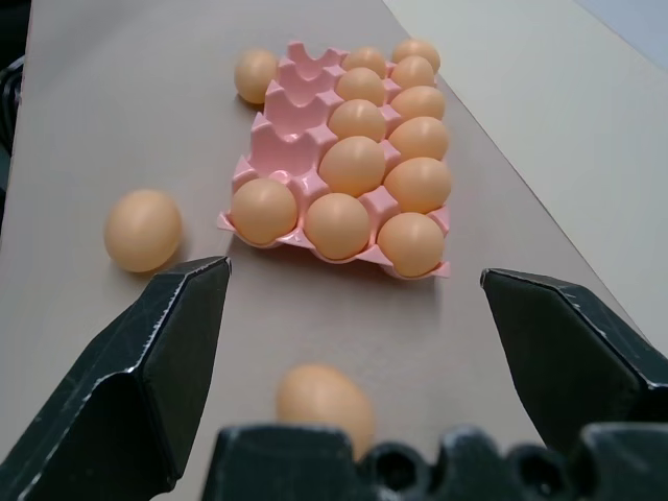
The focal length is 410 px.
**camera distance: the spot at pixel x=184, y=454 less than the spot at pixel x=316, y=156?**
Yes.

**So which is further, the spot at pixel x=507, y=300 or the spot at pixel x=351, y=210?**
The spot at pixel x=351, y=210.

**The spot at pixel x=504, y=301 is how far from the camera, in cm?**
Approx. 9.4 cm.

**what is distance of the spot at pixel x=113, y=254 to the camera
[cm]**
Approx. 21.3 cm.

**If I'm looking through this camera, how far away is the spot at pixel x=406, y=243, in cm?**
Approx. 23.0 cm.

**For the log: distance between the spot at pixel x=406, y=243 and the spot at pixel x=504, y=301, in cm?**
Approx. 13.7 cm.

